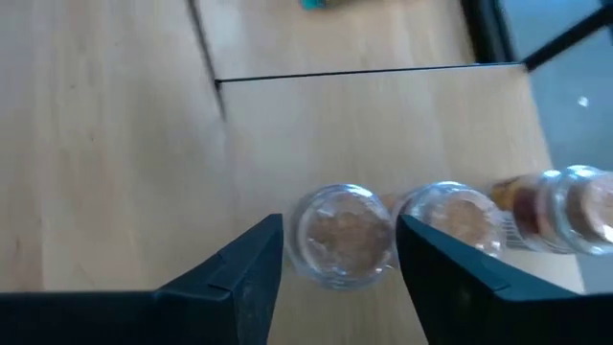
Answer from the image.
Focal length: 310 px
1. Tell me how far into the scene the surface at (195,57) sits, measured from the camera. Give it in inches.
Around 8.5 inches.
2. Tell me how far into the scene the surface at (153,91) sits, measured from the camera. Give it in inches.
Around 8.1 inches.
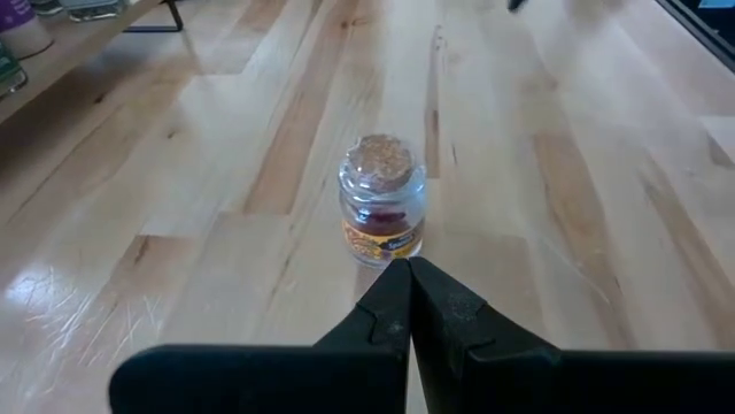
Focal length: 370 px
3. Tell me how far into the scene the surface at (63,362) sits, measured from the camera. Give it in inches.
Around 6.5 inches.
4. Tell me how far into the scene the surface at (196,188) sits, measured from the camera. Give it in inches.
Around 9.3 inches.
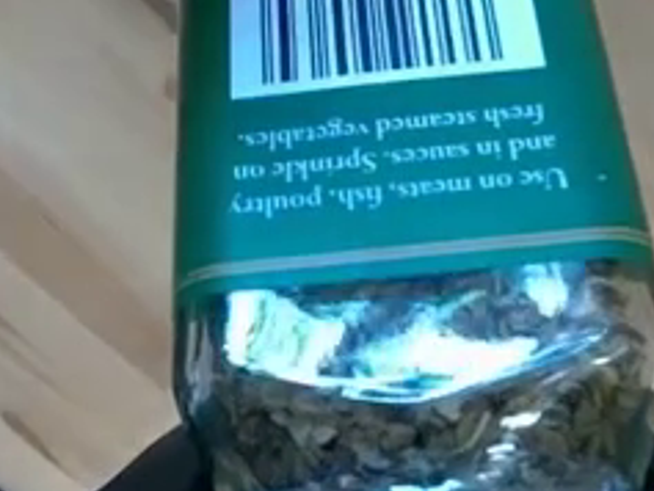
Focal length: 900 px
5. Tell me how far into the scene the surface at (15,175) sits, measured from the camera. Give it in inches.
Around 9.1 inches.
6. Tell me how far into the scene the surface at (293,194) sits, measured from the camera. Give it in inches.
Around 3.2 inches.
